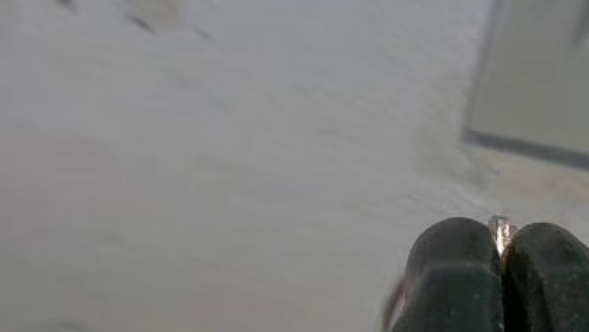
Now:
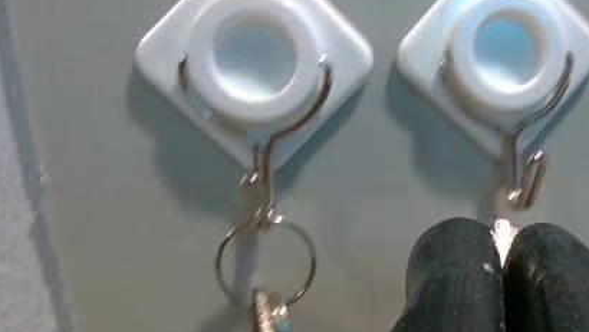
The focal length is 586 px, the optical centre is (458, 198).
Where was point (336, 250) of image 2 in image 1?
out of view
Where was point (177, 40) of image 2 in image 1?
out of view
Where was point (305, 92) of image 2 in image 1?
out of view
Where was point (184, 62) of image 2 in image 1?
out of view
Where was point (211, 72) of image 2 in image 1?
out of view
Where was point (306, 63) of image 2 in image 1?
out of view
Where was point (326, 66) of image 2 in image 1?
out of view
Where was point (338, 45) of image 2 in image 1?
out of view
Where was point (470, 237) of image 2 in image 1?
on the gripper
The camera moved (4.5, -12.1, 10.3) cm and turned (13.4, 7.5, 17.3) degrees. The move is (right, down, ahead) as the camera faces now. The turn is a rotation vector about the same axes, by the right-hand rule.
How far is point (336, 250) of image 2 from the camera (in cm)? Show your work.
Same point in image 1: out of view, so can't triangulate
Depth ≈ 14.1 cm
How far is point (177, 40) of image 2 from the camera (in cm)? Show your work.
Same point in image 1: out of view, so can't triangulate
Depth ≈ 12.4 cm
